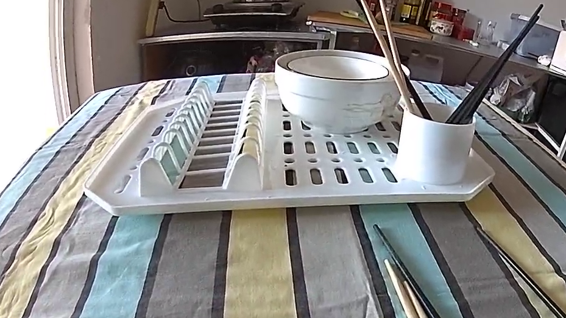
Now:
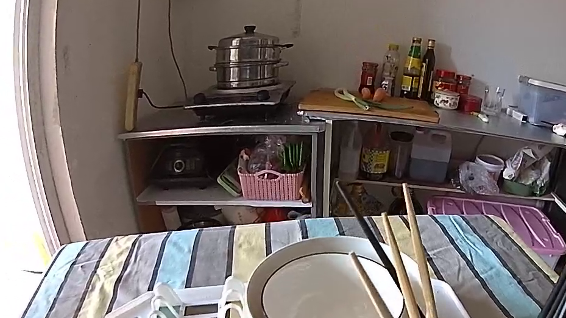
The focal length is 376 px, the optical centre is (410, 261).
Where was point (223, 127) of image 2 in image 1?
[237, 32]
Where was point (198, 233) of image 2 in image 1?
[224, 76]
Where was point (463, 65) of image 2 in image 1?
[459, 0]
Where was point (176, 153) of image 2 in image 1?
[189, 59]
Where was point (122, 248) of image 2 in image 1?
[158, 84]
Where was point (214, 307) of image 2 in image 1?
[239, 101]
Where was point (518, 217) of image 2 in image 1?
hidden
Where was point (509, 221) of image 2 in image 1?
hidden
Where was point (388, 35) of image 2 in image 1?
out of view
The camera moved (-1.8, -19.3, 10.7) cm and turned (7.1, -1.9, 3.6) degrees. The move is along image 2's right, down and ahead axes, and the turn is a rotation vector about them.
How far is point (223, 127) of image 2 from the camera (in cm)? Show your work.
Match in image 1: (237, 32)
Lens distortion: too large to triangulate
Depth by eye ~ 97.9 cm
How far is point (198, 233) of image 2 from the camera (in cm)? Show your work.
Match in image 1: (224, 76)
Lens distortion: too large to triangulate
Depth by eye ~ 47.2 cm
